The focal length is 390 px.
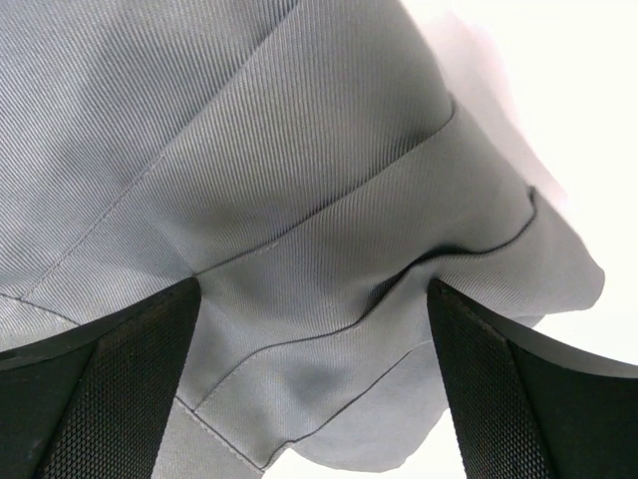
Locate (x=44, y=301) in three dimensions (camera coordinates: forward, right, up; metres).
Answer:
(0.144, -0.106, -0.024)

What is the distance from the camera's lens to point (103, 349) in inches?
3.37

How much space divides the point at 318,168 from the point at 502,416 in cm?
8.0

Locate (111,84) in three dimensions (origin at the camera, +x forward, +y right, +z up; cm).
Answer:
(10.6, -5.9, 4.2)

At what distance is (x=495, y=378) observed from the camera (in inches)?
3.47

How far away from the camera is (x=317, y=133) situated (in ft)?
0.37

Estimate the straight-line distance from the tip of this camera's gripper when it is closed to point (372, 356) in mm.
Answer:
44

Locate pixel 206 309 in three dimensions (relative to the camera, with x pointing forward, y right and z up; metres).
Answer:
(0.154, -0.048, -0.029)

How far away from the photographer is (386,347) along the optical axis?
0.17 metres

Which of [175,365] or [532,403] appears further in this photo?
[175,365]

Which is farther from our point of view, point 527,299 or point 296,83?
point 527,299

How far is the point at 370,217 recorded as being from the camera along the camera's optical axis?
12.4 cm

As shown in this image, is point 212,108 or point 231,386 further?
point 231,386

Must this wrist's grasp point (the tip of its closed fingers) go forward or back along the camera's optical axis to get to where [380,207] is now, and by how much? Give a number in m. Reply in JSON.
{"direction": "back", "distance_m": 0.026}

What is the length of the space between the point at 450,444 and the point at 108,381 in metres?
0.22

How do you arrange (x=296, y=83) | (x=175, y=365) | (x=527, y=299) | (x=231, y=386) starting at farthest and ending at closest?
1. (x=231, y=386)
2. (x=527, y=299)
3. (x=175, y=365)
4. (x=296, y=83)

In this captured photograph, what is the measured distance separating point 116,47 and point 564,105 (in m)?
0.13

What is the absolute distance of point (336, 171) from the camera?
11.8 cm

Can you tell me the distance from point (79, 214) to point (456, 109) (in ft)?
0.41

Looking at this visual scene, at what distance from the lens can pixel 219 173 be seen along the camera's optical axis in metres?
0.12

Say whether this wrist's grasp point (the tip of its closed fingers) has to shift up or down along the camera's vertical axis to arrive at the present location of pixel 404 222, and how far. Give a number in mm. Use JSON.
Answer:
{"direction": "up", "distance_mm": 24}

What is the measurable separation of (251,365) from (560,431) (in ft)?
0.45

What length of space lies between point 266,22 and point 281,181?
43 millimetres

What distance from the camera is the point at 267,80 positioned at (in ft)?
0.34

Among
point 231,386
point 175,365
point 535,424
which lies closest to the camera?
point 535,424

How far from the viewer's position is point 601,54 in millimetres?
114

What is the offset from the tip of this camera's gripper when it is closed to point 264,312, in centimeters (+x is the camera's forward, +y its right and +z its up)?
(0.2, -1.9, -1.0)
